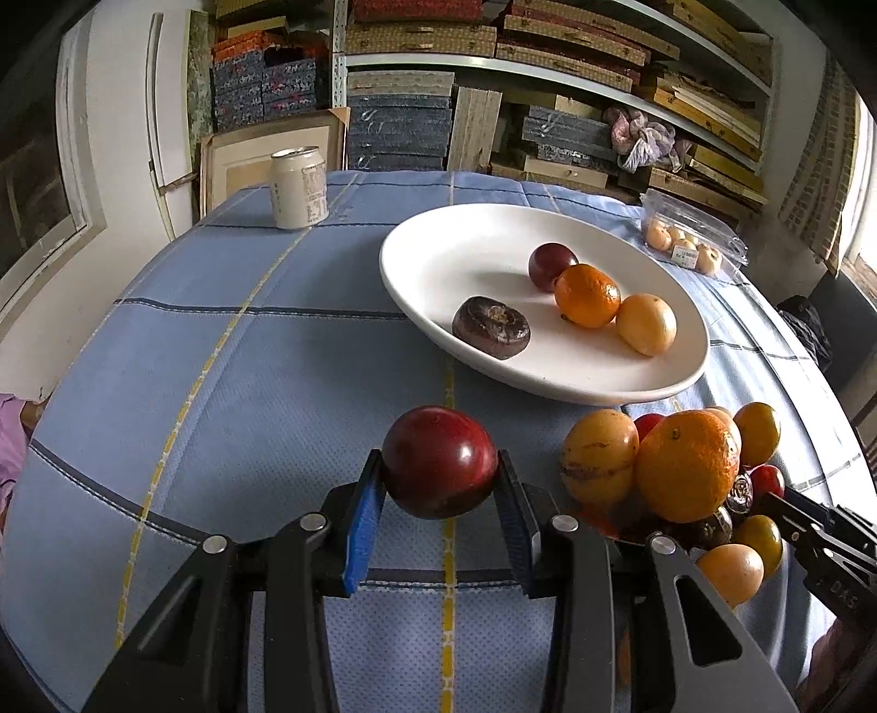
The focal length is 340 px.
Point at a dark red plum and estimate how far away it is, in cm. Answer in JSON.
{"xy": [439, 462], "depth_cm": 9.8}
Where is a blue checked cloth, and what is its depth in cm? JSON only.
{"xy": [263, 384], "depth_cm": 17.8}
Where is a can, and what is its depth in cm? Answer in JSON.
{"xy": [299, 188], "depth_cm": 29.0}
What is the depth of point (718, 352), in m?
0.238
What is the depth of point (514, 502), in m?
0.090
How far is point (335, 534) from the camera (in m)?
0.076
